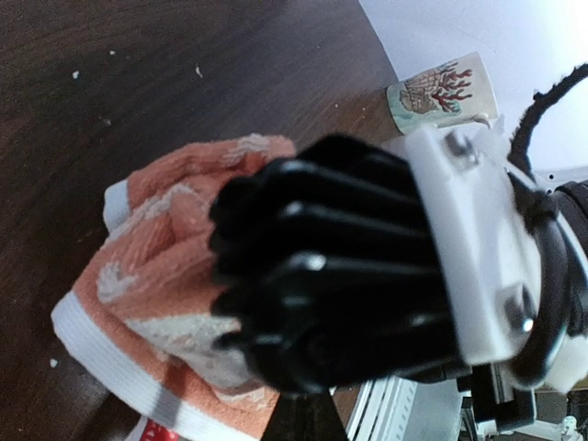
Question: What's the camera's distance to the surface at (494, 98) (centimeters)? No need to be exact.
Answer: 30 cm

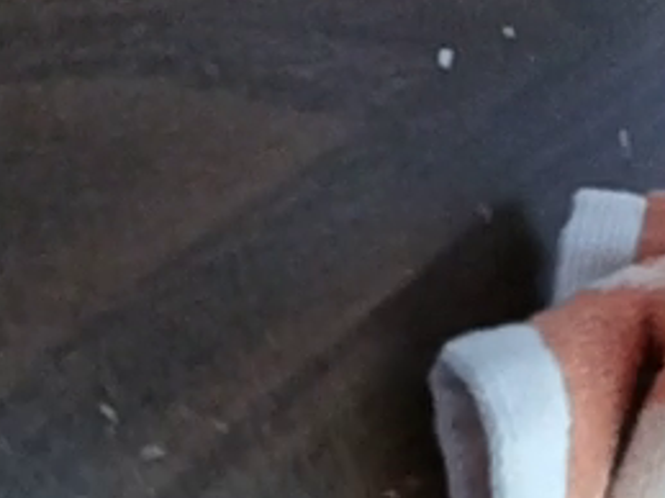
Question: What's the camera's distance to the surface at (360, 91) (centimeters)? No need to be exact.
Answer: 12 cm

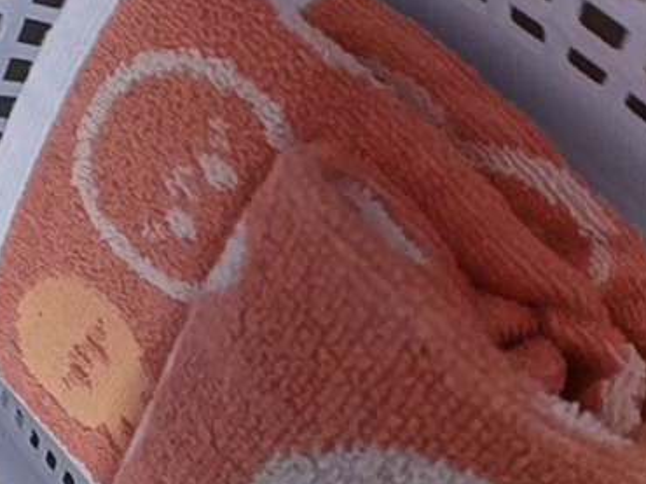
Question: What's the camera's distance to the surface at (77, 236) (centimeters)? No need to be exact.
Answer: 11 cm

